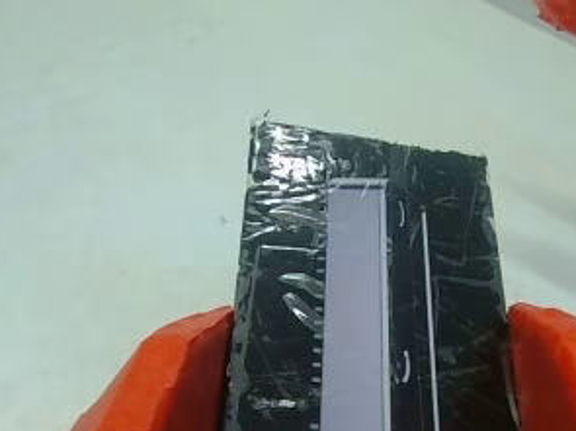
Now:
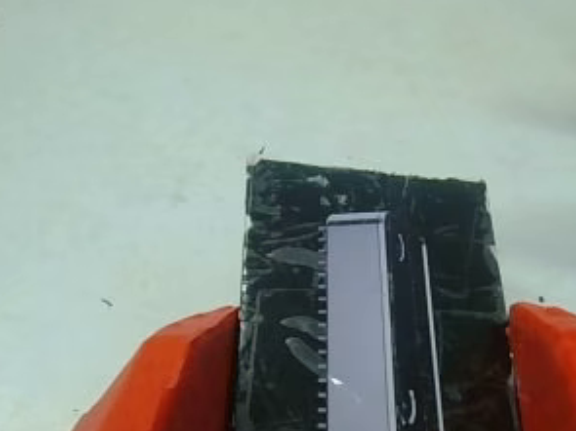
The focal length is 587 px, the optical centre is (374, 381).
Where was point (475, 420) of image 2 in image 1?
moved
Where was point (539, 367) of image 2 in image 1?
on the gripper
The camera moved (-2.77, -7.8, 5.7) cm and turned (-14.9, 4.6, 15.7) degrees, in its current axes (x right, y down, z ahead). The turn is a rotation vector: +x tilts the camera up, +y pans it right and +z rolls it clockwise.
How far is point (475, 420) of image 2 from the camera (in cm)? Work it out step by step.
Same point in image 1: it moved, so can't triangulate
Depth by eye ≈ 11.1 cm
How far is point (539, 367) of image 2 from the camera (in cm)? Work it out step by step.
Same point in image 1: it moves with the camera, so can't triangulate
Depth by eye ≈ 10.5 cm
